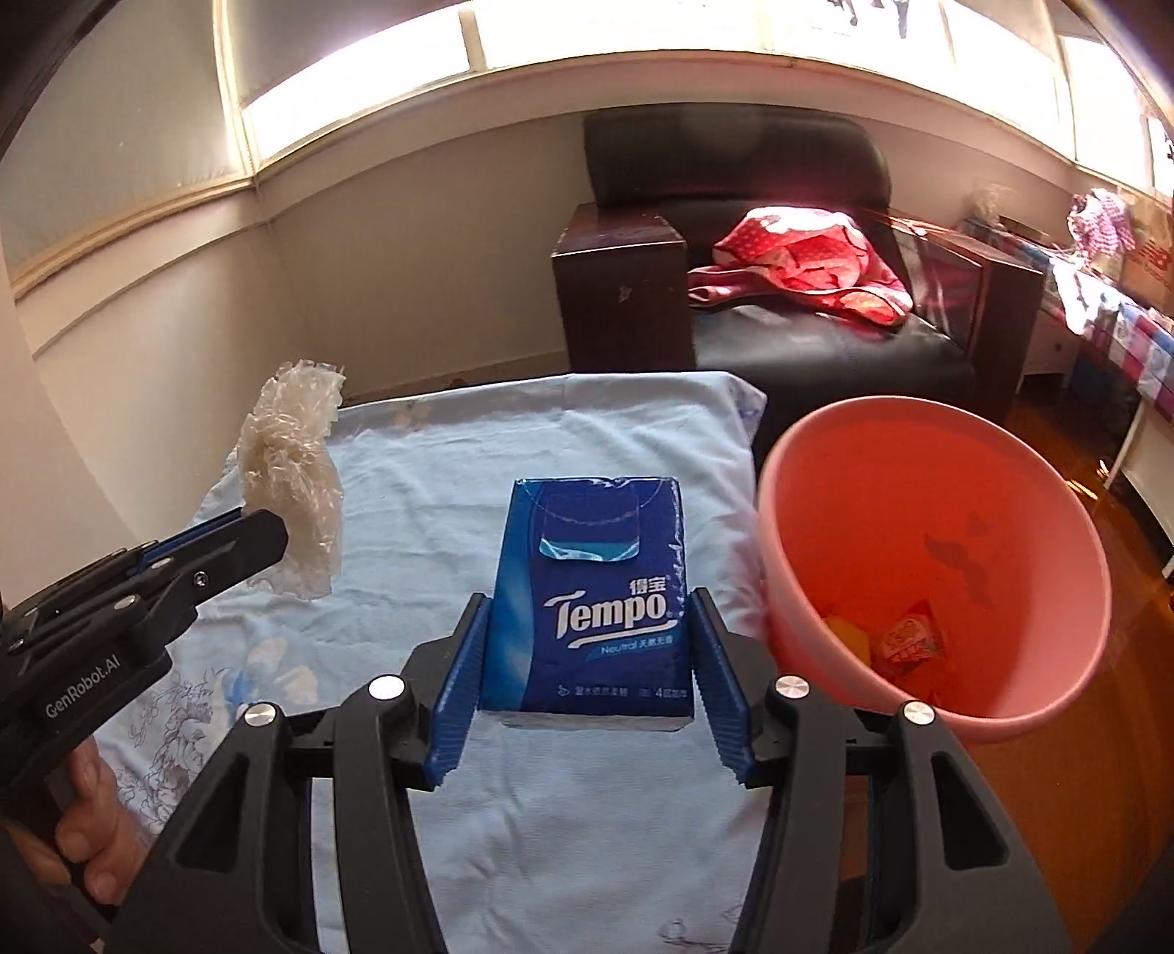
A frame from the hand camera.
Determine whether the blue Tempo tissue pack is wider than 23 mm. Yes or no? -> yes
depth from camera for the blue Tempo tissue pack
Measure in mm. -> 106
